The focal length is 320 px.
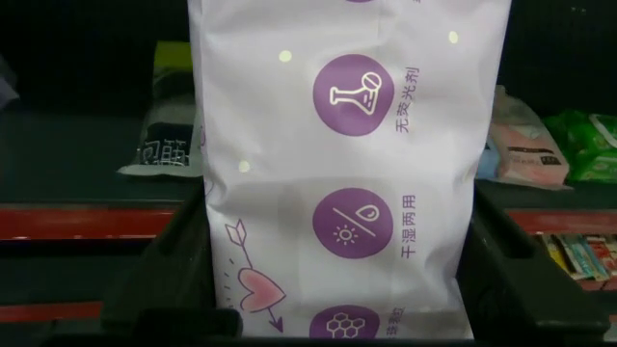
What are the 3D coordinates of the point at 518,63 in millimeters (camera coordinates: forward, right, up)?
(590, 404, 210)

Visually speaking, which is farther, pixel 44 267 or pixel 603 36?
pixel 44 267

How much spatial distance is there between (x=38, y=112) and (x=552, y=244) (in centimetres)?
114.4

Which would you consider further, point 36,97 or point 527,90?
point 527,90

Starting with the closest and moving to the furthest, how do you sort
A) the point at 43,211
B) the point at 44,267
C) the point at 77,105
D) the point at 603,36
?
the point at 43,211 < the point at 77,105 < the point at 603,36 < the point at 44,267

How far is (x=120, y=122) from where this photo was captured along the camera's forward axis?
42.6 cm

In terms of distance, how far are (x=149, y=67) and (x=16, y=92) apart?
16.3cm

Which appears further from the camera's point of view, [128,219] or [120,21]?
[120,21]

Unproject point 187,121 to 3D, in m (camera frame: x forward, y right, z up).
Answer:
(0.392, -0.146, 0.064)

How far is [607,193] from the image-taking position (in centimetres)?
49.2

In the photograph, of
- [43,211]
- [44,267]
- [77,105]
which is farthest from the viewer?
[44,267]

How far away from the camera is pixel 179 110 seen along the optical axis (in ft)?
1.32

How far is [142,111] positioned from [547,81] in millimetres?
716

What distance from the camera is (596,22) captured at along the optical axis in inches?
20.91

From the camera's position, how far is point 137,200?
369 millimetres

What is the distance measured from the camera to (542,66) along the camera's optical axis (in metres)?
0.60

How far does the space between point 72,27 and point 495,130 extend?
655 mm

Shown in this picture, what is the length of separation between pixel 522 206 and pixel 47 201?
0.61m

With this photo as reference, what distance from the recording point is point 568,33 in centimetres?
54.4

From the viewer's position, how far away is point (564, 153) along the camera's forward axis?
19.07 inches

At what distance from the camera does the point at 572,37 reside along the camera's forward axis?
0.55m

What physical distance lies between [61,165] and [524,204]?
624 millimetres

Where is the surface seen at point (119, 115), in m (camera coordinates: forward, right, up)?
(0.432, -0.255, 0.081)
